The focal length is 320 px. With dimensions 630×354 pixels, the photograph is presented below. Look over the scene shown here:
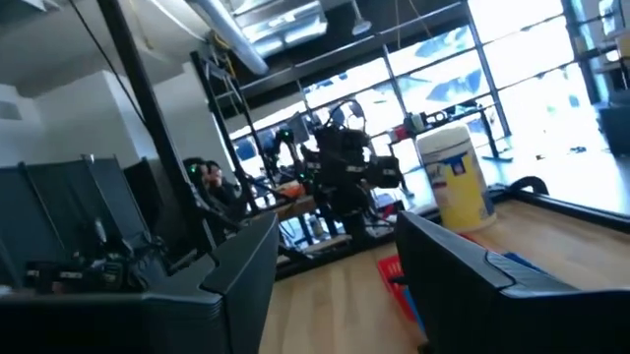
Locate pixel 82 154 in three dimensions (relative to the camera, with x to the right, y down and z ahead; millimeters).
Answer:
(-2300, -213, 3160)

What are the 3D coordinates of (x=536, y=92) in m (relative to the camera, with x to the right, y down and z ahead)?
(2.929, -1.095, 4.174)

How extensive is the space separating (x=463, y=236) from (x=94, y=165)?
3567 millimetres

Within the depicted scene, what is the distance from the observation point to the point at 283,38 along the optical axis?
4506 mm

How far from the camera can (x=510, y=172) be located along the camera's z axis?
11.126ft

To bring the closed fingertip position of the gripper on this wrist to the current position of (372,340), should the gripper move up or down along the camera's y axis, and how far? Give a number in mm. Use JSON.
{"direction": "down", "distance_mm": 208}

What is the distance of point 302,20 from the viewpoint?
440.0cm

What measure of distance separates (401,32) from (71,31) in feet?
12.756

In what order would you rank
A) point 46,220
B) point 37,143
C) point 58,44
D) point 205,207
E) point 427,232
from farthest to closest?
point 37,143 > point 58,44 > point 46,220 > point 205,207 > point 427,232

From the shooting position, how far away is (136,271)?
0.784 metres

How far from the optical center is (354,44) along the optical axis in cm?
467.0

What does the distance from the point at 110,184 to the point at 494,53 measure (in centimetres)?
494.6

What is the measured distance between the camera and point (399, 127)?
4614mm

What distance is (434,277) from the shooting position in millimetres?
80

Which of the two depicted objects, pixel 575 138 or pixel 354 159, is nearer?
pixel 354 159

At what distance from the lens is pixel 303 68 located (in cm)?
478.5

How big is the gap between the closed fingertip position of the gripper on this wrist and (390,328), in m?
0.403

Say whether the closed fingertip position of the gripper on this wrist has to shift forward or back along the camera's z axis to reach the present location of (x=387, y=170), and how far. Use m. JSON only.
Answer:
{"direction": "forward", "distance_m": 0.514}

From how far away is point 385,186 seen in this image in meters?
0.624

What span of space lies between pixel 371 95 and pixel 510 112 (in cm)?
188.9

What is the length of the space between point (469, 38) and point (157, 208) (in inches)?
179.46

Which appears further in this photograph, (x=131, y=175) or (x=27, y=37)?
(x=131, y=175)

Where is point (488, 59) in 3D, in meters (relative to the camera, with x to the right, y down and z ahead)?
(2.366, -1.582, 4.310)

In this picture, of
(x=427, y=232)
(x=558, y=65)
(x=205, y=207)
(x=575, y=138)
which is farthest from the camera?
(x=558, y=65)

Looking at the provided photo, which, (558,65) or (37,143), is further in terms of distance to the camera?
(558,65)

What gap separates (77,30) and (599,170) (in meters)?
4.717

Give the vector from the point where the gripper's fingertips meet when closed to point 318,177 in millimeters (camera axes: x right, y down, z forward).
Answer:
(-2, -16, 515)
